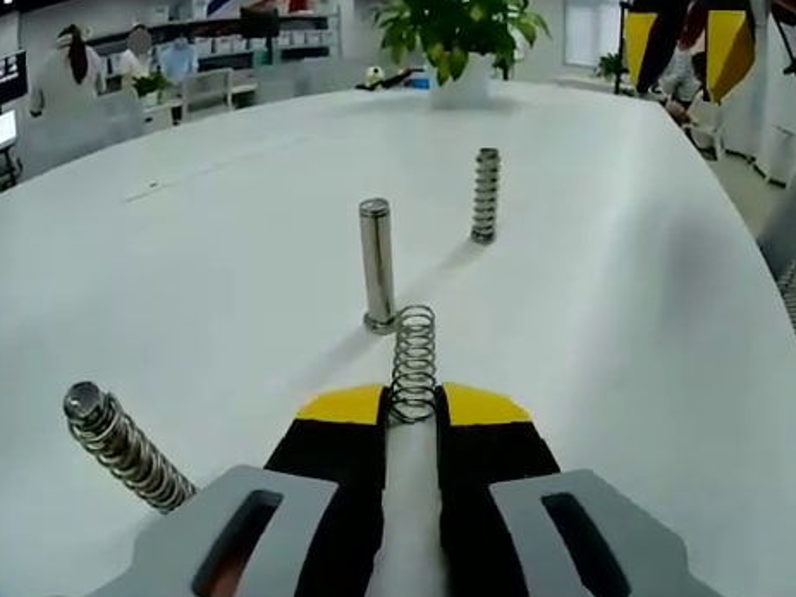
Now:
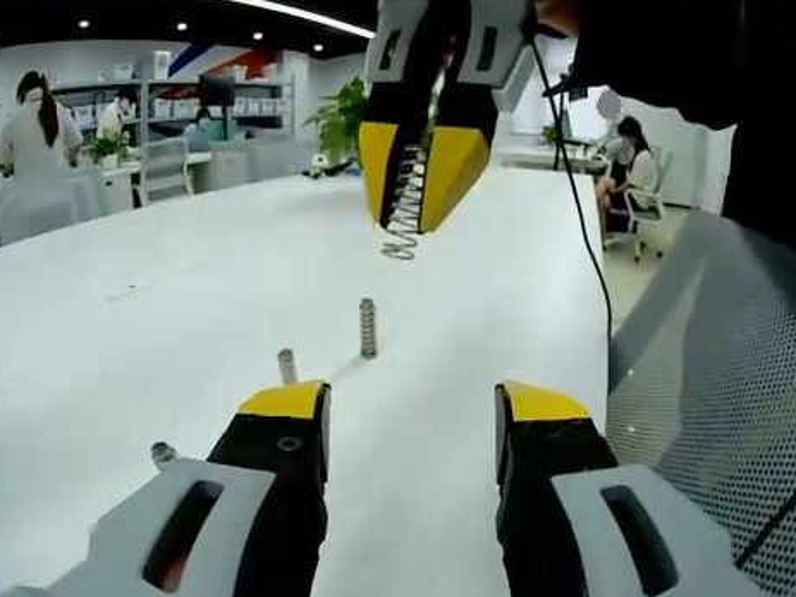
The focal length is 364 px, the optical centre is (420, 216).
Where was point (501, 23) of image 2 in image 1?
moved
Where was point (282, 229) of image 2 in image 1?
[340, 126]
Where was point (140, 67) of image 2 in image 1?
[177, 9]
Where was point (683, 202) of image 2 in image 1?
[739, 149]
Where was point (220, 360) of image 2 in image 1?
[257, 258]
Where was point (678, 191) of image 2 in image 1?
[736, 136]
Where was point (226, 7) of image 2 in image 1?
out of view
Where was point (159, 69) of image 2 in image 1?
[197, 8]
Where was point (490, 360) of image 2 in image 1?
[644, 255]
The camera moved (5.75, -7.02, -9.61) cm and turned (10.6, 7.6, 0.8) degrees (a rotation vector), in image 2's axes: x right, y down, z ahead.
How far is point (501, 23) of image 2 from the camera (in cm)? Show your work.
Match in image 1: it moved, so can't triangulate
Depth by eye ≈ 15.5 cm
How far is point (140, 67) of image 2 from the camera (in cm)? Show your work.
Match in image 1: (177, 9)
Lens distortion: too large to triangulate
Depth by eye ≈ 387.3 cm
